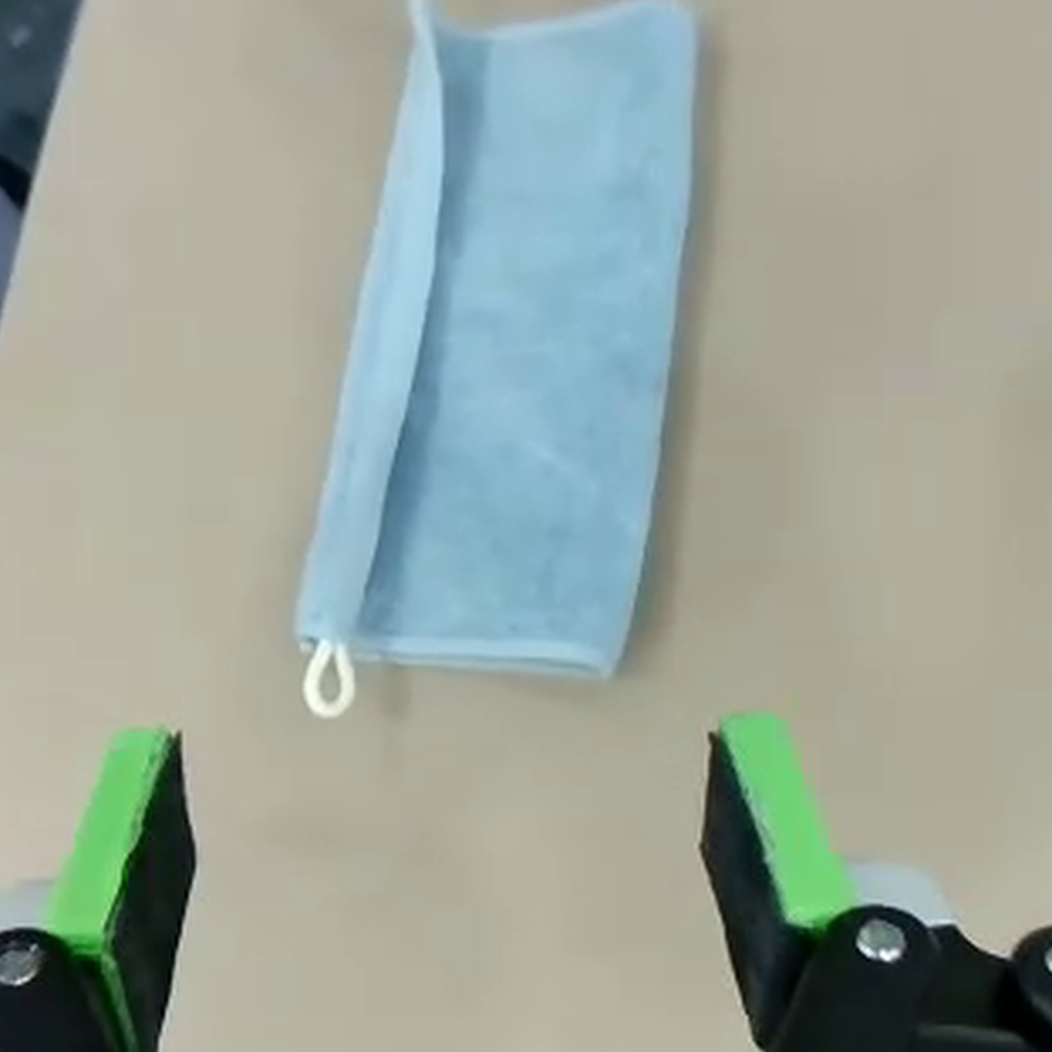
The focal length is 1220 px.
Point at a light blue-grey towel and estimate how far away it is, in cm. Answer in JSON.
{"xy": [487, 507], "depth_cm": 54.0}
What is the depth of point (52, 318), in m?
0.661
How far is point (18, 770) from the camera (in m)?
0.564
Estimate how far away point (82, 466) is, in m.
0.616
